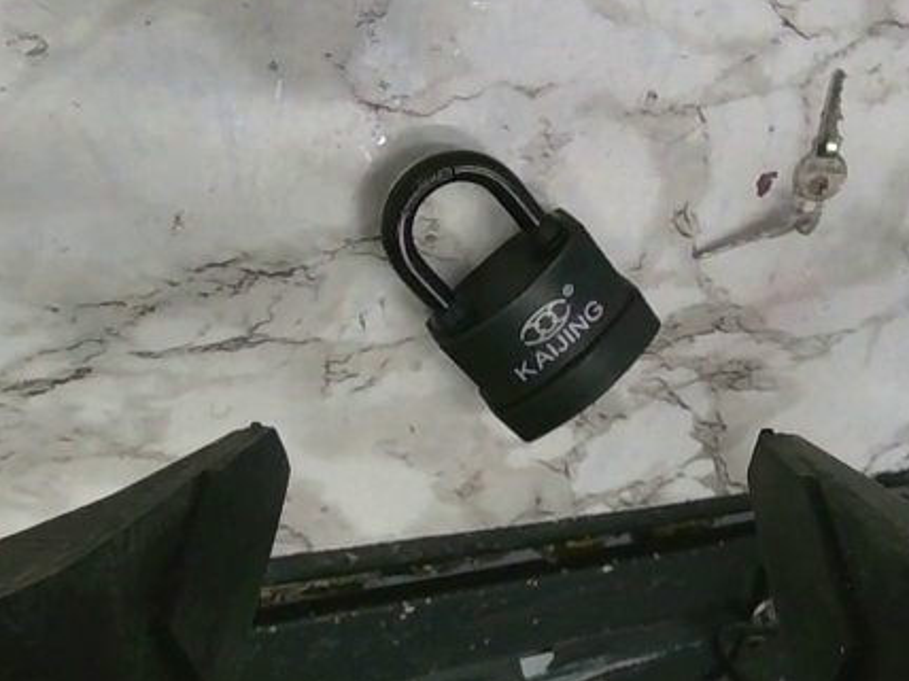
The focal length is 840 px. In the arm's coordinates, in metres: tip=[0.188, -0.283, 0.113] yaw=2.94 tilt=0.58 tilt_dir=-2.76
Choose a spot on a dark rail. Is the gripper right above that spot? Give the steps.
Dark rail: pixel (606, 616)
Where the gripper would land: (347, 225)
Error right in the image ≈ 0.089 m
Error up in the image ≈ -0.209 m
Image right, in the arm's axes = (cos(yaw), sin(yaw)) = (cos(2.94), sin(2.94)) = (-0.980, 0.200)
Image up, in the arm's axes = (-sin(yaw), cos(yaw)) = (-0.200, -0.980)
Move = error right × image right + error up × image up = 0.089 × (-0.980, 0.200) + (-0.209) × (-0.200, -0.980) = (-0.045, 0.223) m
Goal = tip + move = (0.188, -0.283) + (-0.045, 0.223) = (0.143, -0.060) m
Distance to move = √((-0.045)² + 0.223²) = 0.227 m
Lined up (within 0.02 m)? 0.227 ≥ 0.02, so no
